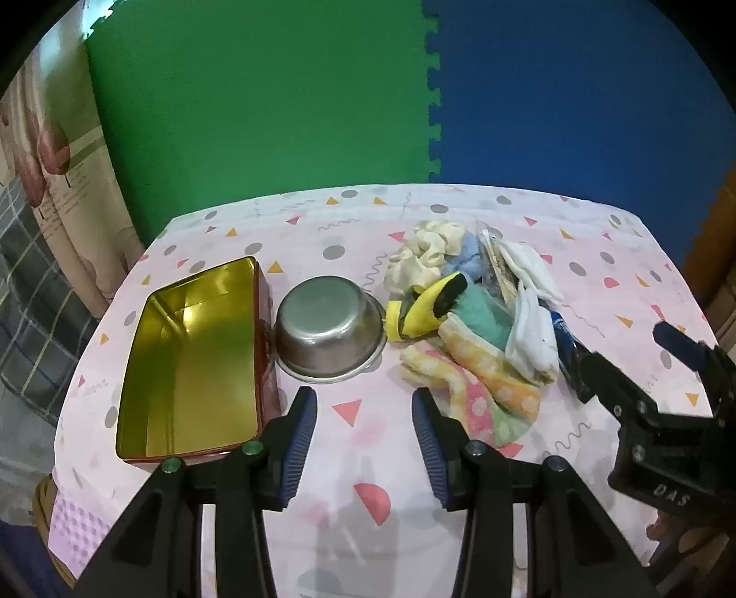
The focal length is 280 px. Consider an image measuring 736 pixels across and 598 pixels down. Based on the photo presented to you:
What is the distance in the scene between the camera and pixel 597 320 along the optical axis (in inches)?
10.68

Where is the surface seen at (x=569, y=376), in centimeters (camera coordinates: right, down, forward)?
(21.7, 6.3, 23.4)

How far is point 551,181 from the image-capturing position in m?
0.459

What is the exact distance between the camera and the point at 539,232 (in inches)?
15.40

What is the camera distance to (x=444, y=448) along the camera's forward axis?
7.7cm

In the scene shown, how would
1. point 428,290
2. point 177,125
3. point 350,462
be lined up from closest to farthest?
point 350,462 → point 428,290 → point 177,125

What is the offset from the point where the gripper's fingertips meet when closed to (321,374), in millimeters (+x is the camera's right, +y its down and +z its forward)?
(-40, 22, 137)

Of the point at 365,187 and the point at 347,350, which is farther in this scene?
the point at 365,187

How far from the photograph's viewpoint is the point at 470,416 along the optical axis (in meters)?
0.200

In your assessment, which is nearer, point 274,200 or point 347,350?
point 347,350

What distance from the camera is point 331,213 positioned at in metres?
0.464

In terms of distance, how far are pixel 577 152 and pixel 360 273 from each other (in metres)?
0.543

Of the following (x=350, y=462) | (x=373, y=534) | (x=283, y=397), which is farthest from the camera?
(x=283, y=397)

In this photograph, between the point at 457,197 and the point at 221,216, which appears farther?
the point at 221,216

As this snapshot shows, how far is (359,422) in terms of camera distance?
235 millimetres

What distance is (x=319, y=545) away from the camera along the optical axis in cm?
16.5

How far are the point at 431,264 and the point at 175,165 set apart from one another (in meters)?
0.640

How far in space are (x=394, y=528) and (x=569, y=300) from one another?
332 millimetres

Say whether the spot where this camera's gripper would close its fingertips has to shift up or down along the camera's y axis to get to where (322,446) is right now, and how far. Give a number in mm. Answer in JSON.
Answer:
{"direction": "down", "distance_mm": 77}

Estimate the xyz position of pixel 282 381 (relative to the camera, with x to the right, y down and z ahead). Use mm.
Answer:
(-81, 66, 272)

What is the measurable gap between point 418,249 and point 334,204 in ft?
0.869

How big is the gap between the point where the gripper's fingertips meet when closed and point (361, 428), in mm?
118

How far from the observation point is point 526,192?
0.471 meters

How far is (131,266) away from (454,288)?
2.520 feet

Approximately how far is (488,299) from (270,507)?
0.240 metres

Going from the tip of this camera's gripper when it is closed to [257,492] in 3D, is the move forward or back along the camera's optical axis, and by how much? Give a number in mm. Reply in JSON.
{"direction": "back", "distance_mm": 68}

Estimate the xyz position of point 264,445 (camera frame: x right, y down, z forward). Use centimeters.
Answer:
(-3.1, 4.0, 7.8)
